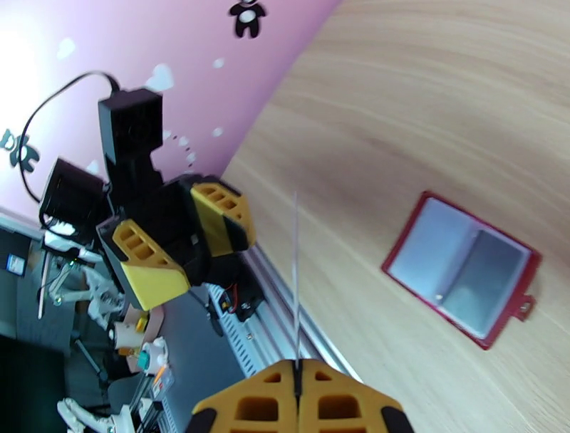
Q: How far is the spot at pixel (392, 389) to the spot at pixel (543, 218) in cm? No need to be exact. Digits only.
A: 24
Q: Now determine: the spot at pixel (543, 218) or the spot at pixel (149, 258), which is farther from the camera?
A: spot at pixel (543, 218)
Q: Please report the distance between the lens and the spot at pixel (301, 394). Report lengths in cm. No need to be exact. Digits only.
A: 7
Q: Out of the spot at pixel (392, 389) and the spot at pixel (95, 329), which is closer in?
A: spot at pixel (392, 389)
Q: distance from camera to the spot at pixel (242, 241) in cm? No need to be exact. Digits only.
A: 19
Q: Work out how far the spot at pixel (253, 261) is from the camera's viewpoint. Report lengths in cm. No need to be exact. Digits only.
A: 51
